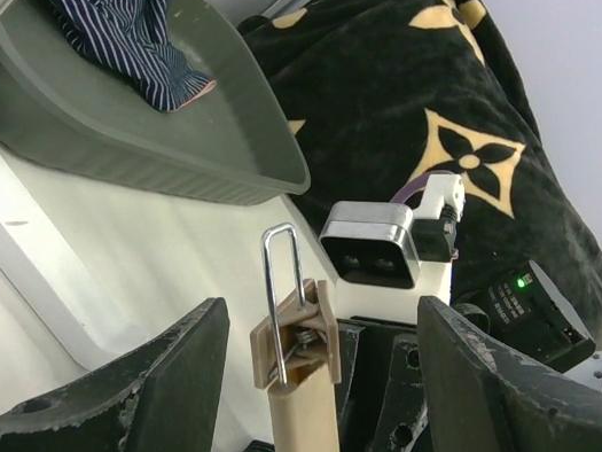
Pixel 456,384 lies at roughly 10 centimeters from the camera.
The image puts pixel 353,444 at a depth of 22 centimeters.
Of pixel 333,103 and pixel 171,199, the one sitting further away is pixel 333,103.
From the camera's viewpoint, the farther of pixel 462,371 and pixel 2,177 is pixel 2,177.
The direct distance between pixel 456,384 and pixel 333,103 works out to 52 centimeters.
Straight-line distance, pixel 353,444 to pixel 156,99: 36 centimeters.
